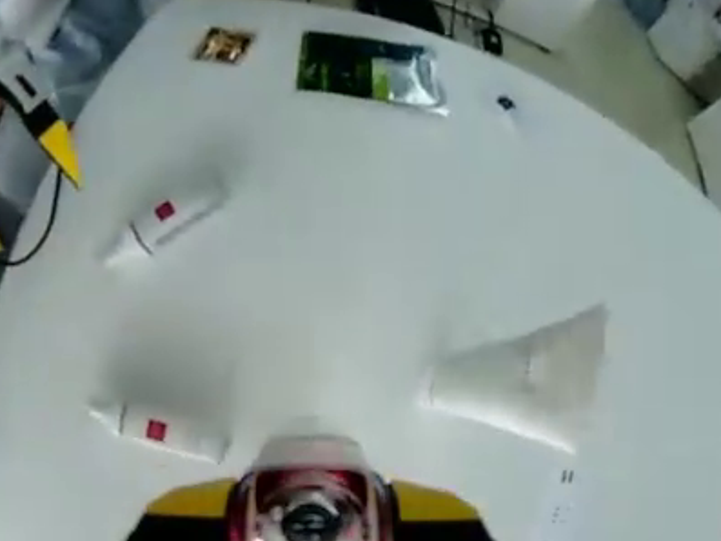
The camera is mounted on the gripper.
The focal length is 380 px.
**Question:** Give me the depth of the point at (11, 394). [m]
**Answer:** 0.222m

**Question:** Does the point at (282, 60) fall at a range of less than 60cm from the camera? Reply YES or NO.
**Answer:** YES

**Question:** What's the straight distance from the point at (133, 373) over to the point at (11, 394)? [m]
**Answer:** 0.140m

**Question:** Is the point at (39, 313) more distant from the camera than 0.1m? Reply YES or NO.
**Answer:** YES

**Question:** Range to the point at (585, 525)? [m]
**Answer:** 0.285m

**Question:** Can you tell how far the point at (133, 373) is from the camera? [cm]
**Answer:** 25.5cm

